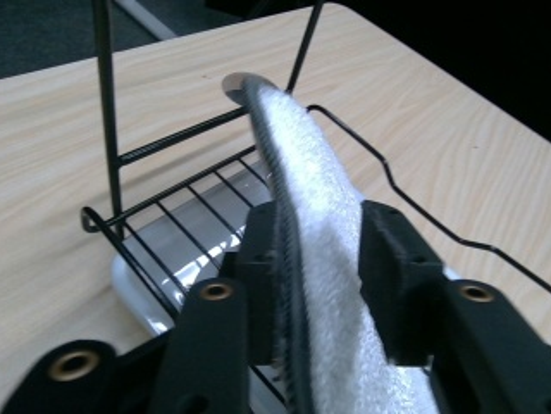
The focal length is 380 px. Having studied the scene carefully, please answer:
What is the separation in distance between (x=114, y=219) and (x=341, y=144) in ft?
0.617

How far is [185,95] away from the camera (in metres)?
0.280

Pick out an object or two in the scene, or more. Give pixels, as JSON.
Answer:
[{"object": "slipper", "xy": [312, 214]}, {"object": "black wire rack", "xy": [183, 185]}]

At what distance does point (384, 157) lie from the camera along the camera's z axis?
0.276 meters

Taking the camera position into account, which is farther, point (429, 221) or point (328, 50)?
point (328, 50)

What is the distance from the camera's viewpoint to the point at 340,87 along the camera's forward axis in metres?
0.348

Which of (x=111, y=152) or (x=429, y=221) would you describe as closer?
(x=111, y=152)

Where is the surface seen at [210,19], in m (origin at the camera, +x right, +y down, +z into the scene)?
(-0.278, -0.808, 1.622)

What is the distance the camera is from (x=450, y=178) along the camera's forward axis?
307mm

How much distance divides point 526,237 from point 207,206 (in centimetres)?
25.3

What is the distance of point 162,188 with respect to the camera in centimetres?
22.2

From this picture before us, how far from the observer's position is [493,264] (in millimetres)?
257

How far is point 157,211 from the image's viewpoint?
20.2 cm

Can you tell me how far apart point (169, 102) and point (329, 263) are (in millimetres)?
203

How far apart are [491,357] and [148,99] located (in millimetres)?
263

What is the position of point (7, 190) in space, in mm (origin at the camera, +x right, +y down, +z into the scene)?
(-137, -8, 195)

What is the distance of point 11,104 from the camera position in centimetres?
23.0

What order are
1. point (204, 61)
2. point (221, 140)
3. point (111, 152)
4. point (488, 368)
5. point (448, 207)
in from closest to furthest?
point (488, 368) → point (111, 152) → point (221, 140) → point (448, 207) → point (204, 61)
